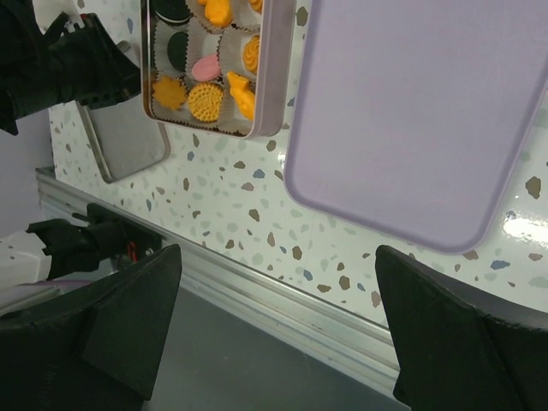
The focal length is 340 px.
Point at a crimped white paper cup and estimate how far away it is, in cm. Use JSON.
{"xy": [235, 38], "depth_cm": 38.9}
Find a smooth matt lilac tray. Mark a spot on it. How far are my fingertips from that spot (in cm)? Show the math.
Where the fingertips would meet: at (277, 251), depth ≈ 14.9 cm
Smooth matt lilac tray: at (421, 92), depth ≈ 31.9 cm
Ahead = object depth - fingertip depth = 31.9 - 14.9 = 17.0 cm
Right of the fingertips ≈ 13.6 cm
Down from the fingertips ≈ -13.1 cm
Straight-line distance = √(ahead² + right² + down²) = √(17.0² + 13.6² + (-13.1)²) = 25.4 cm
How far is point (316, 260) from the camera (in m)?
0.428
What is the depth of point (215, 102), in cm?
41.8
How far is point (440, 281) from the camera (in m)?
0.099
